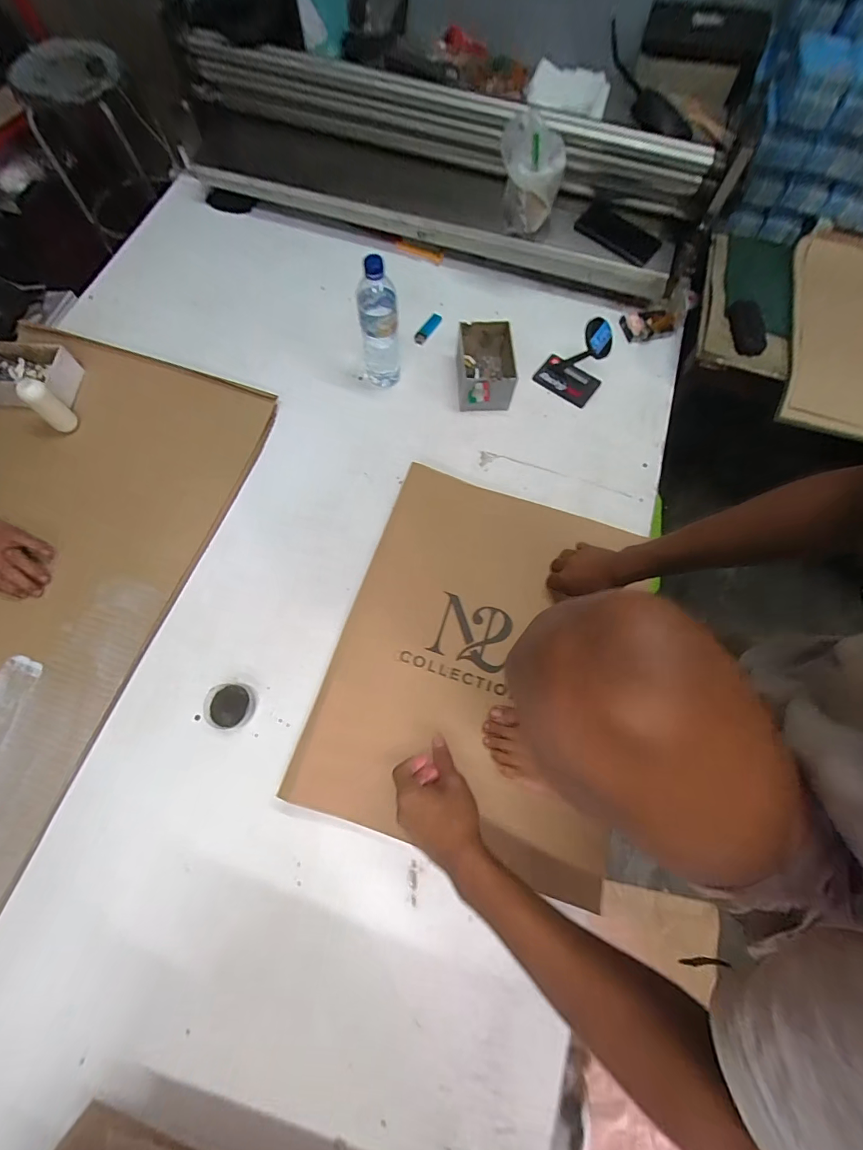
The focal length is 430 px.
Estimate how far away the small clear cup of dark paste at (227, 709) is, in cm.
62.9
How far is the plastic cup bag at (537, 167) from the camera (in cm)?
80.7
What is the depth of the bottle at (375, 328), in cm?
76.3
